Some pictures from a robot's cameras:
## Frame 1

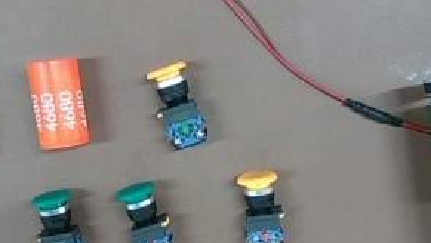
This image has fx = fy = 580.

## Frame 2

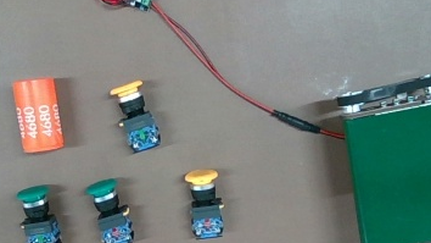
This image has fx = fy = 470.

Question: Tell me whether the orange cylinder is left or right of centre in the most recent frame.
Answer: left

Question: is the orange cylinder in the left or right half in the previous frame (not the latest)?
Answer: left

